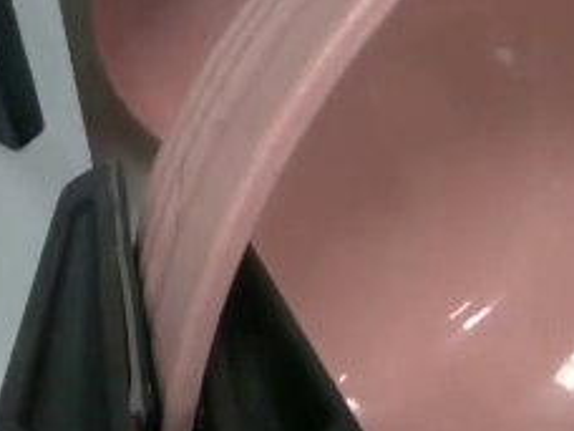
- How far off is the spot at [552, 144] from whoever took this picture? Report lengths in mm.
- 161 mm
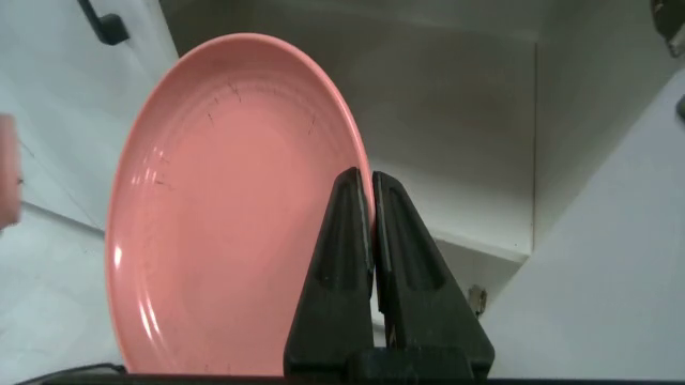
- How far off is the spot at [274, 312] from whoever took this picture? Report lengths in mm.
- 157 mm
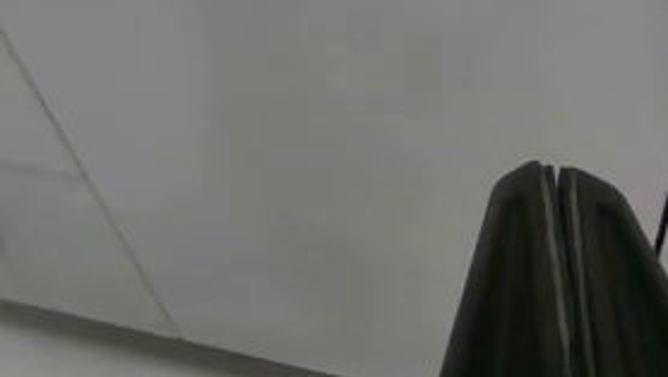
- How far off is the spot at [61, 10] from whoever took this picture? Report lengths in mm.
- 446 mm
